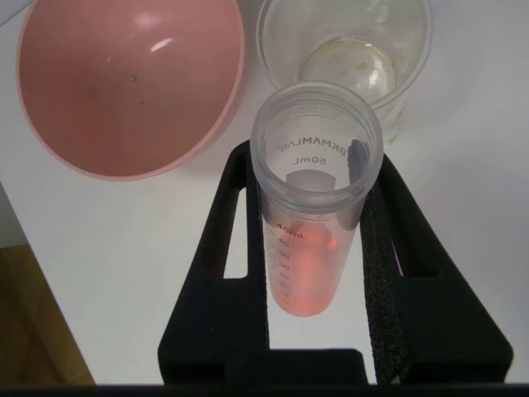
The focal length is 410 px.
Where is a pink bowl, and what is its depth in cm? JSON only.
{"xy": [131, 43], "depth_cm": 30.3}
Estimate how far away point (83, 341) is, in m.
0.326
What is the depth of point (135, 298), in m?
0.316
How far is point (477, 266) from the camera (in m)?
0.267
